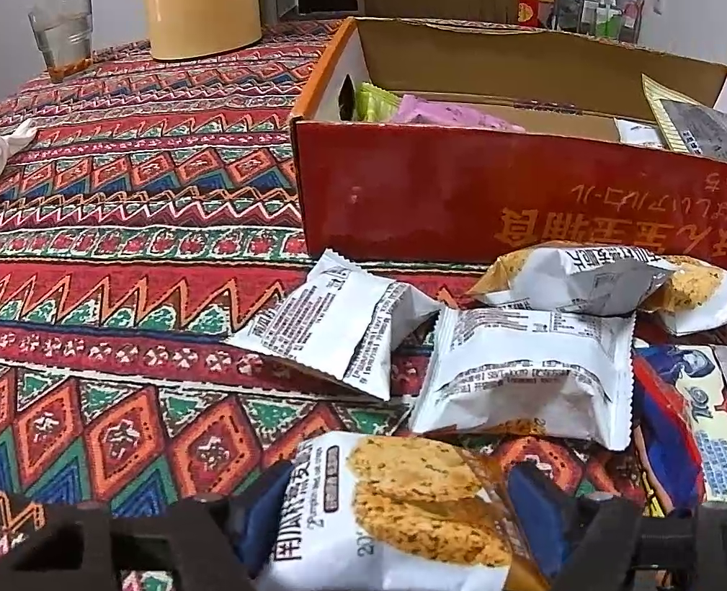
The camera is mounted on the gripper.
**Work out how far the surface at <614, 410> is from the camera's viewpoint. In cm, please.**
15.1 centimetres.

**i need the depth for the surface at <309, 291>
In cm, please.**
20.4 centimetres.

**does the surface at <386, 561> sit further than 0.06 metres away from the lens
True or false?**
True.

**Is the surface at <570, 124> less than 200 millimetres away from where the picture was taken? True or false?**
False.

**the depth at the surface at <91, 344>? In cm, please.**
21.4 centimetres.

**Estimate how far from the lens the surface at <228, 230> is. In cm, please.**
27.5 centimetres.

